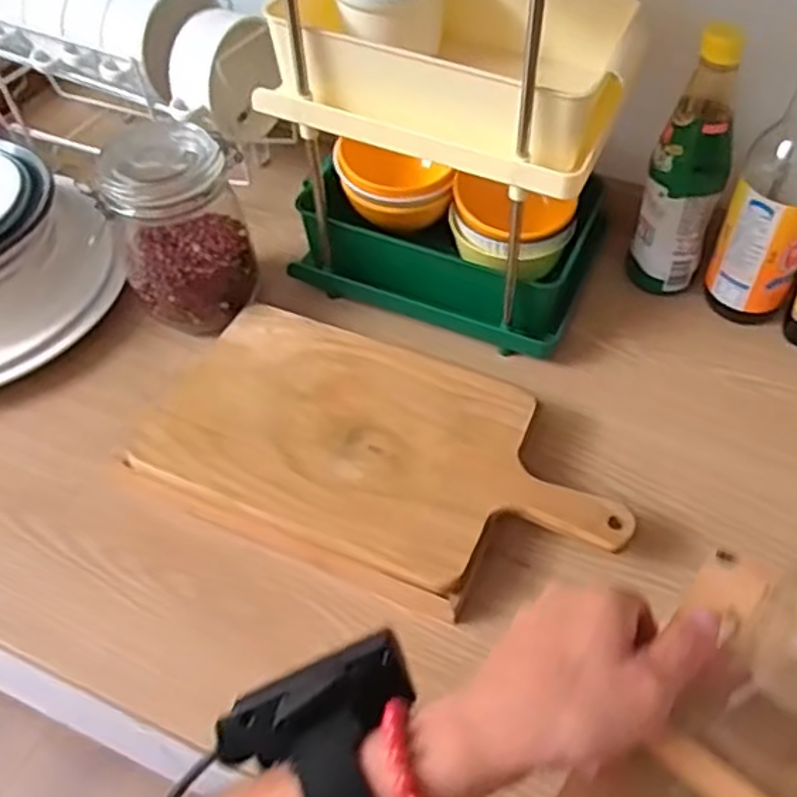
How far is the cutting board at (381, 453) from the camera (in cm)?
60.8
